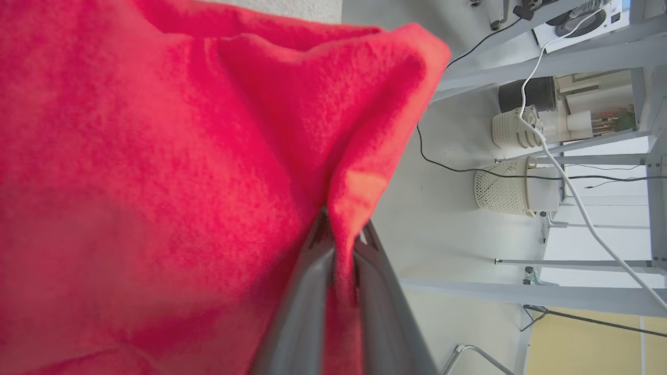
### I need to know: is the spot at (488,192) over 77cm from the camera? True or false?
true

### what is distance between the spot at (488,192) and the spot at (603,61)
109.8cm

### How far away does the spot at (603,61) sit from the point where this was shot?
50.2cm

